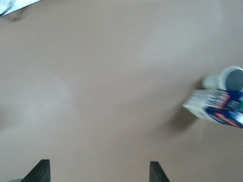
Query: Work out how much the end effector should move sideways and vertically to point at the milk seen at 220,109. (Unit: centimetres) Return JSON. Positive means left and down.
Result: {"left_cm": -29.6, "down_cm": -3.0}
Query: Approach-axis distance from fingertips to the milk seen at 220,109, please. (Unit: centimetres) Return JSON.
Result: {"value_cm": 27.6}
